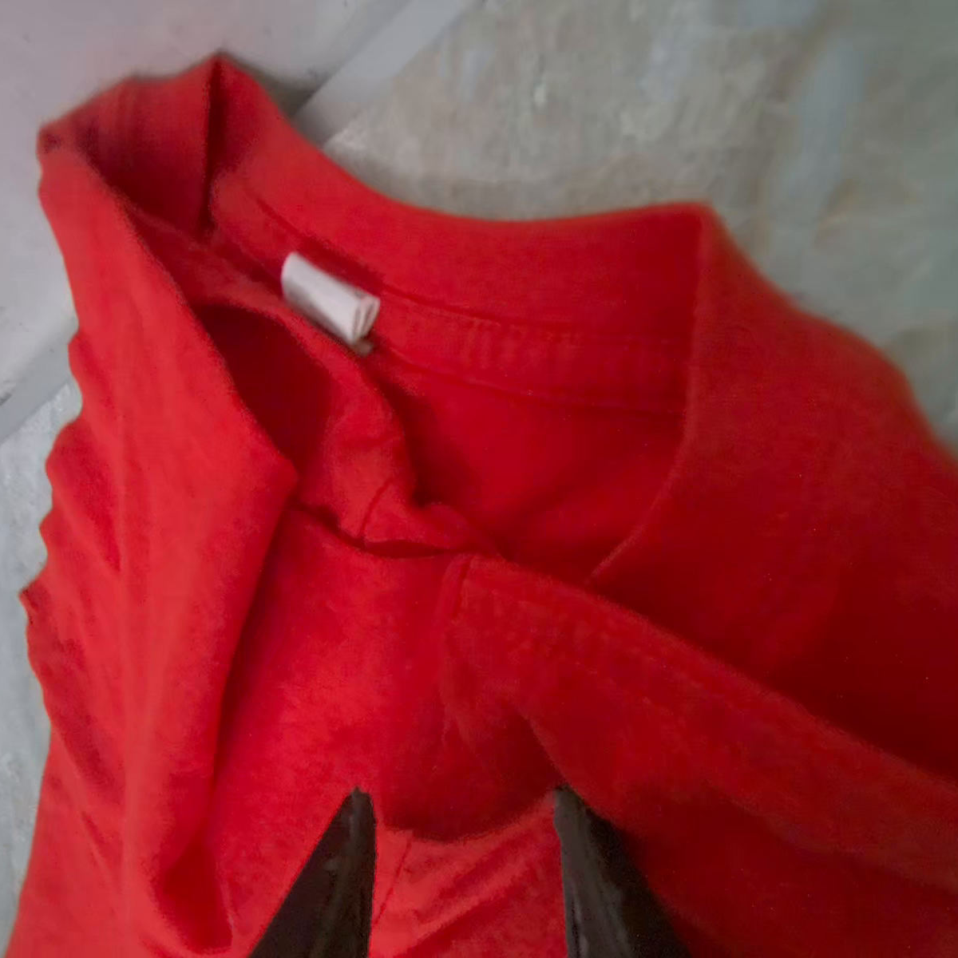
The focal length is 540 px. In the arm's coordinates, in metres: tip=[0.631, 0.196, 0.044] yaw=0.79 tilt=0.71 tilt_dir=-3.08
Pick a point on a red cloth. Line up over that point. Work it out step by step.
Red cloth: at (603, 544)
Where the gripper would land: (513, 770)
Offset right in the image: about 0.021 m
Offset up in the image: about 0.044 m
Image right, in the arm's axes = (cos(yaw), sin(yaw)) = (cos(0.79), sin(0.79)) = (0.704, 0.710)
Image up, in the arm's axes = (-sin(yaw), cos(yaw)) = (-0.710, 0.704)
Move = offset right * image right + offset up * image up = 0.021 * (0.704, 0.710) + 0.044 * (-0.710, 0.704) = (-0.016, 0.046) m
Target = tip + move = (0.631, 0.196) + (-0.016, 0.046) = (0.615, 0.242) m
Distance to move = sqrt((-0.016)^2 + 0.046^2) = 0.049 m
Lined up to begin with (within 0.02 m)? 0.049 >= 0.02, so no
